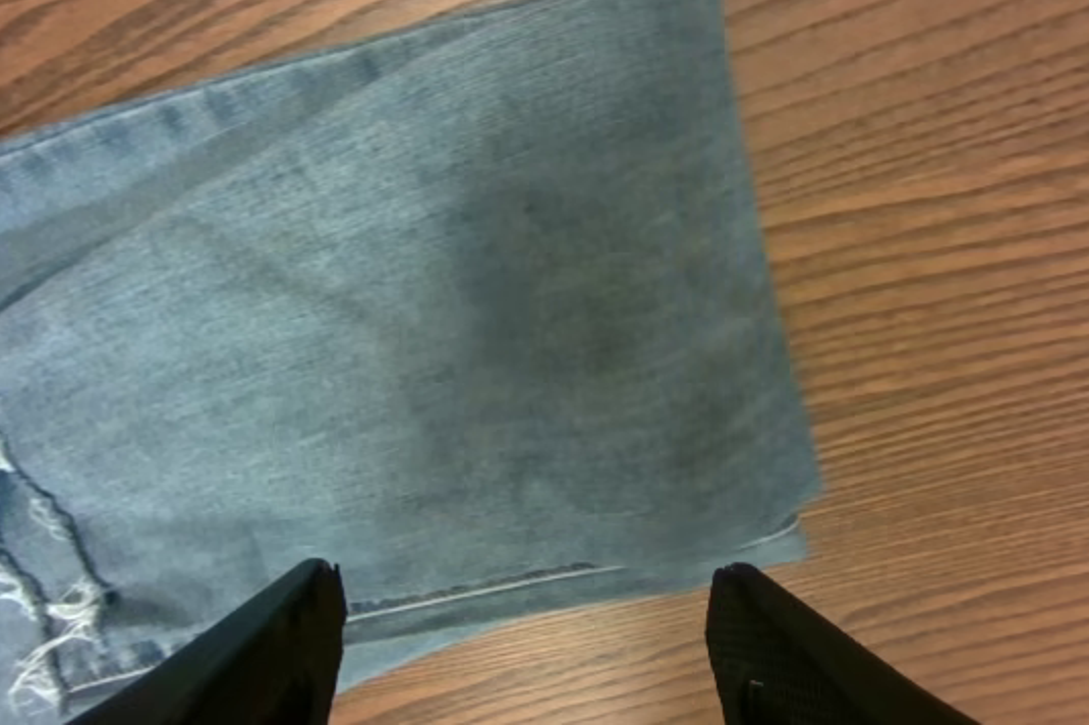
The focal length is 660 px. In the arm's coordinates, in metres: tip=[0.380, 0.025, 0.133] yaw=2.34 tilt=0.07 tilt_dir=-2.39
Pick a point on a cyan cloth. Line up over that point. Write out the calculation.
Cyan cloth: at (332, 310)
Where the gripper would land: (525, 315)
Gap right in the image ≈ -0.066 m
Gap up in the image ≈ 0.001 m
Image right, in the arm's axes = (cos(yaw), sin(yaw)) = (cos(2.34), sin(2.34)) = (-0.696, 0.718)
Image up, in the arm's axes = (-sin(yaw), cos(yaw)) = (-0.718, -0.696)
Move = gap right · image right + gap up · image up = -0.066 · (-0.696, 0.718) + 0.001 · (-0.718, -0.696) = (0.045, -0.048) m
Goal = tip + move = (0.380, 0.025) + (0.045, -0.048) = (0.425, -0.023) m
Distance to move = √(0.045² + (-0.048)²) = 0.066 m
Lined up before moving (within 0.02 m)? 0.066 ≥ 0.02, so no
